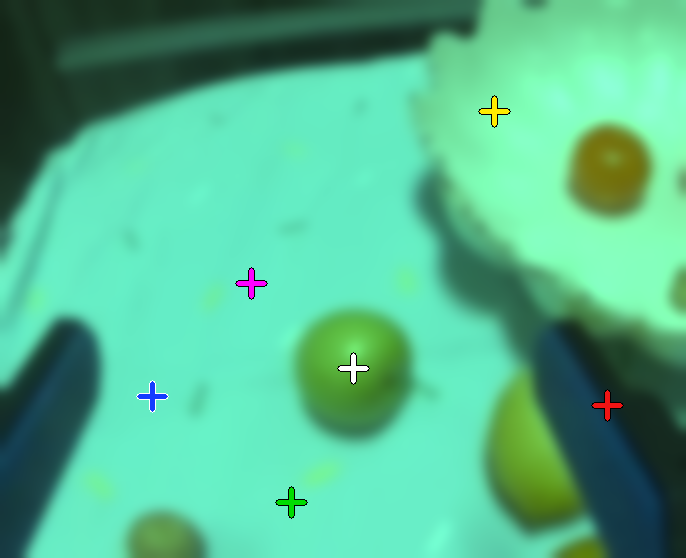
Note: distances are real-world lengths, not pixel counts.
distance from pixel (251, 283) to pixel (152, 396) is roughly 7.9 centimetres
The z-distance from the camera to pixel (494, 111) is 36.7 centimetres.
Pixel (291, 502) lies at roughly 25.5 centimetres from the camera.
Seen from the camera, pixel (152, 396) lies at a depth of 28.7 centimetres.
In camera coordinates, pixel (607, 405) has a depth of 9.1 centimetres.
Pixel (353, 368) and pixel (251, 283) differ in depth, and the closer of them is pixel (353, 368).
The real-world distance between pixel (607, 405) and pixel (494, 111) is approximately 30.4 centimetres.
